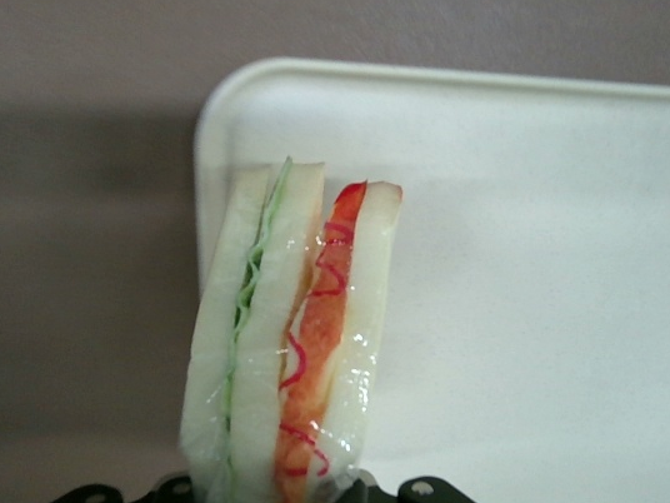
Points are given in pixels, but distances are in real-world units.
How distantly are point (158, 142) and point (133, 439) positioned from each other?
146 mm

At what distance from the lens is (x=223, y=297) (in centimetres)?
12.8

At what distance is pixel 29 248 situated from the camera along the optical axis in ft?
0.677

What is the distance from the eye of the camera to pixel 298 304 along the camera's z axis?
12.4 cm

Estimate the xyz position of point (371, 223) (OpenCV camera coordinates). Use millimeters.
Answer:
(10, -8, 136)

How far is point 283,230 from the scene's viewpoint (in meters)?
0.134

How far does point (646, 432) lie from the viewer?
0.841 feet

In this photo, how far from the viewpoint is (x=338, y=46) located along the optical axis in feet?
0.629

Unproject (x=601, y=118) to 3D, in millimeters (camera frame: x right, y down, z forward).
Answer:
(113, -56, 206)

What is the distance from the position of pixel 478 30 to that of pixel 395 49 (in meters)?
0.034

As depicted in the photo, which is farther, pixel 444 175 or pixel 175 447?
pixel 175 447

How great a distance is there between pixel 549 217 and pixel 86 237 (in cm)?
20.2

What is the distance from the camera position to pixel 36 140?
19.4 cm

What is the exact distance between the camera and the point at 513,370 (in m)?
0.238

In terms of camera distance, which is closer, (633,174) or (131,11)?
(131,11)

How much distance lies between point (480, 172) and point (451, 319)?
0.069m

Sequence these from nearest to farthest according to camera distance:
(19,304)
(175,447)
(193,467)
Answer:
(193,467), (19,304), (175,447)
